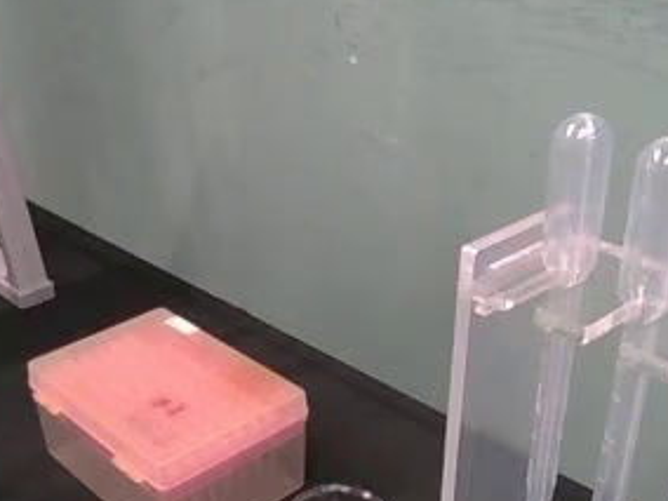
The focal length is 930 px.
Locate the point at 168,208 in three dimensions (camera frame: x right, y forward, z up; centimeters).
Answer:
(-20.4, 114.0, 5.1)

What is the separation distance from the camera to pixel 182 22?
39.39 inches

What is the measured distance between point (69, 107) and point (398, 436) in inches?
35.69

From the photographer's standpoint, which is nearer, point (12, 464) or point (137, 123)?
point (12, 464)

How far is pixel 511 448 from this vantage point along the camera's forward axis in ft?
0.877

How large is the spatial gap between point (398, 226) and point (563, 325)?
631mm

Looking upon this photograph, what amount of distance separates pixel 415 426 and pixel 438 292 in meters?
0.373

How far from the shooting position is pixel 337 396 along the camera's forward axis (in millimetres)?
511

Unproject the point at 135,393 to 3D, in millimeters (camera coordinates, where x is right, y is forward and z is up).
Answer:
(-91, 415, -66)

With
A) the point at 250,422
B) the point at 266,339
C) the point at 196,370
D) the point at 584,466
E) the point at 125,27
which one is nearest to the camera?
the point at 250,422

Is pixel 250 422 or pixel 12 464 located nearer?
pixel 250 422

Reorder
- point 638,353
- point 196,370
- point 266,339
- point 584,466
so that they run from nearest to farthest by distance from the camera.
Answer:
point 638,353 → point 196,370 → point 266,339 → point 584,466

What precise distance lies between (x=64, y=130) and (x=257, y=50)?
452mm

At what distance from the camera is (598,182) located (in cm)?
22.2

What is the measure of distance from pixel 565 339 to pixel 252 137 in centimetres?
76.0

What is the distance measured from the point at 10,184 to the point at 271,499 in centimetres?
29.4

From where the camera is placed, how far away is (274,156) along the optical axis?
3.150 ft

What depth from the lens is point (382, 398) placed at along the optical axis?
508 mm

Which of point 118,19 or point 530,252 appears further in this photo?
point 118,19

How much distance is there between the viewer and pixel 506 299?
235mm

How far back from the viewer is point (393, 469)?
451 millimetres

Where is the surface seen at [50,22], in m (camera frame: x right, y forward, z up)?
(-0.365, 1.208, 0.292)

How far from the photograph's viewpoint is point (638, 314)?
0.713 feet
